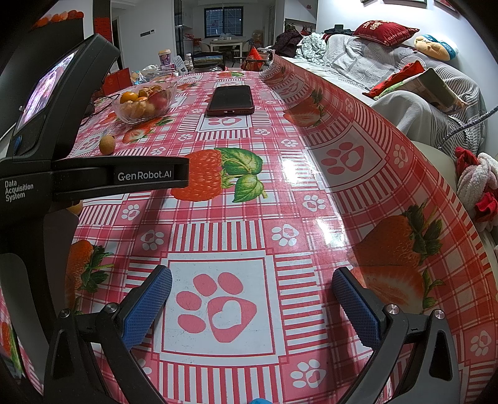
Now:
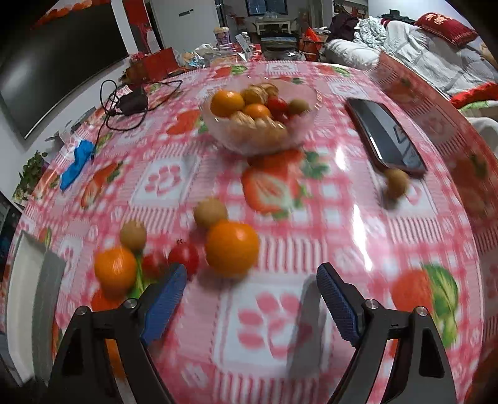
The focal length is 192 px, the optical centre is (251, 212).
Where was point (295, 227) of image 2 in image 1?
[138, 144]
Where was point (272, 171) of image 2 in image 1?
[141, 127]
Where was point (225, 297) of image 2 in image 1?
hidden
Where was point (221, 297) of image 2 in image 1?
hidden
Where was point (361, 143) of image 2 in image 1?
[205, 107]
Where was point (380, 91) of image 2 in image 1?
[260, 80]
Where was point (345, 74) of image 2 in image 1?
[238, 75]
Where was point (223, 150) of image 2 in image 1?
[124, 125]
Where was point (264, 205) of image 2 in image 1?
[129, 140]
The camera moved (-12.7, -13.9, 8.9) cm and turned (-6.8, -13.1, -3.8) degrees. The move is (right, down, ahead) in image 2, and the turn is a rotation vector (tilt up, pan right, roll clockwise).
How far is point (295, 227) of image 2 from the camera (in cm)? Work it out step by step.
Match in image 1: (138, 144)
Lens distortion: too large to triangulate
Depth by eye ≈ 14.2 cm
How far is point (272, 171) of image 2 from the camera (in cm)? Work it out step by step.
Match in image 1: (141, 127)
Lens distortion: too large to triangulate
Depth by eye ≈ 17.5 cm
